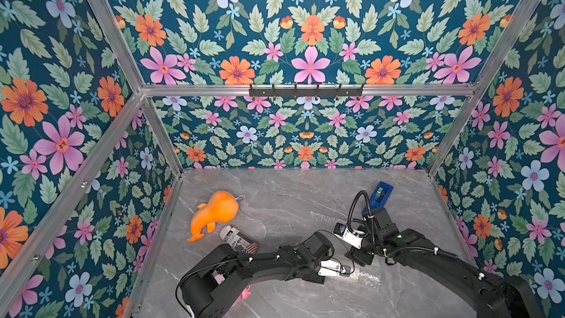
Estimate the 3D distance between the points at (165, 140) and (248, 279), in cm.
85.6
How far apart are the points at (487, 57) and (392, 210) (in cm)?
60.5
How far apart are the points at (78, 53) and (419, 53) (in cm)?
99.7
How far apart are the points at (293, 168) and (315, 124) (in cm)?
25.2
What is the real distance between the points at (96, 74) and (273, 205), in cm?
70.8
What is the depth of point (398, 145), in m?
1.168
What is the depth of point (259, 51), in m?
0.857
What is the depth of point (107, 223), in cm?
82.1
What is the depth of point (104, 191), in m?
0.805
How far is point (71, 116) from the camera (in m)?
0.683
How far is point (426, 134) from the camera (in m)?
1.125
